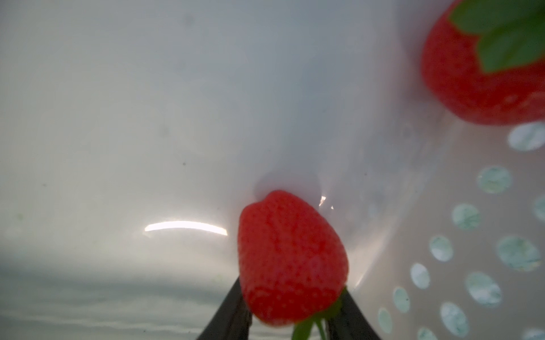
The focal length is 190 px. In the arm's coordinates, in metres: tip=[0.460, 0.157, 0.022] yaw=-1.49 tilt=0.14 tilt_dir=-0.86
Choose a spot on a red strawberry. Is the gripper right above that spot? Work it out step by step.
Red strawberry: at (275, 271)
Where the gripper would land: (283, 270)
Offset right in the picture: about -0.005 m
Offset up in the picture: about 0.032 m
Picture right, in the arm's axes = (cos(yaw), sin(yaw)) = (cos(-1.49), sin(-1.49)) = (0.081, -0.997)
Picture up, in the arm's axes = (-sin(yaw), cos(yaw)) = (0.997, 0.081)
Move = offset right * picture right + offset up * picture up = -0.005 * (0.081, -0.997) + 0.032 * (0.997, 0.081) = (0.031, 0.008) m
Target = tip + move = (0.460, 0.157) + (0.031, 0.008) = (0.491, 0.165) m
Distance to move = sqrt(0.031^2 + 0.008^2) = 0.032 m
Lined up (within 0.02 m)? 0.032 >= 0.02, so no
